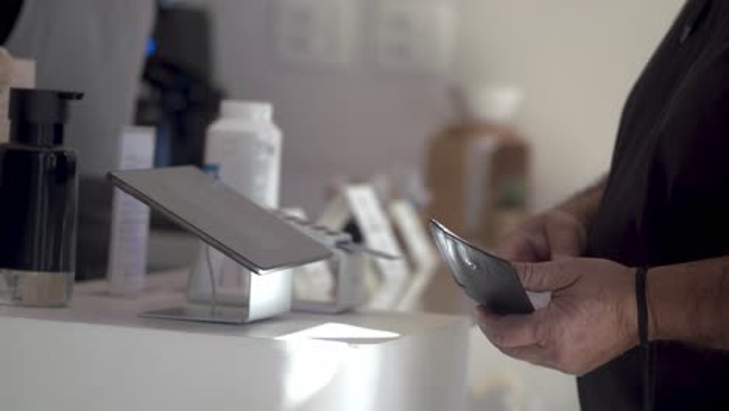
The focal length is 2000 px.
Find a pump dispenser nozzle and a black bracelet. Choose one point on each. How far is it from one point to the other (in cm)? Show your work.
Pump dispenser nozzle: pixel (39, 115), depth ≈ 177.1 cm
Black bracelet: pixel (642, 305), depth ≈ 170.2 cm
Gap in the image plane ≈ 55.1 cm
Depth gap = 177.1 − 170.2 = 6.9 cm
Straight-line distance = √(gap in the image plane² + depth gap²) = √(55.1² + 6.9²) = 55.5 cm
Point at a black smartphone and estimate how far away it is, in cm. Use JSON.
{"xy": [482, 274], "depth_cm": 170.3}
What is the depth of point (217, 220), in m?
1.785
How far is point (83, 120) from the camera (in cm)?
226.7
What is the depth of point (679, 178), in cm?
177.2
